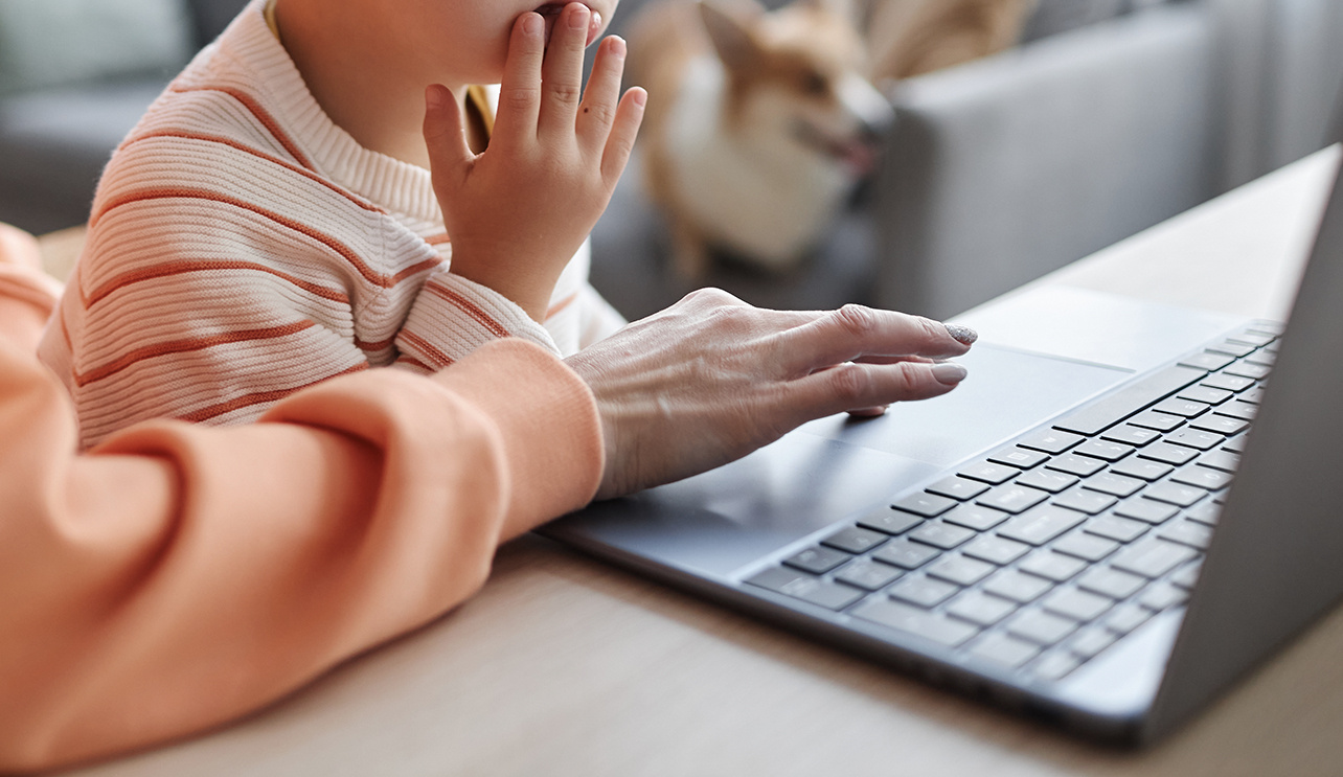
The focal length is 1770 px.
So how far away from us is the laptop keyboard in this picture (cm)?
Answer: 70.4
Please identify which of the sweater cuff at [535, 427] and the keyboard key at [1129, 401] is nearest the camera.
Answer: sweater cuff
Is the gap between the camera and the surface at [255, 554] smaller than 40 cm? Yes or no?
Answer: no
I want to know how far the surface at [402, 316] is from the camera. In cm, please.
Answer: 94.0
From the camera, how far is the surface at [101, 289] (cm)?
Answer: 88.1
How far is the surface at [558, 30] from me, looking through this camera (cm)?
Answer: 91.5
